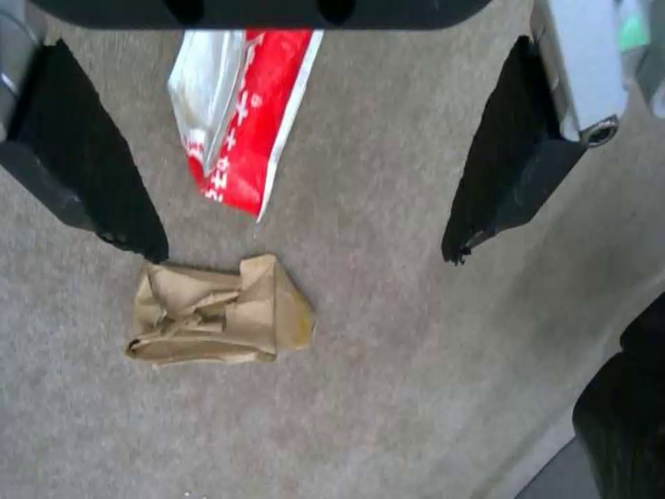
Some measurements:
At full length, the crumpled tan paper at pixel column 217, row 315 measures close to 168 mm.
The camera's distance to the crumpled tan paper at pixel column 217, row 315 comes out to 334 mm.
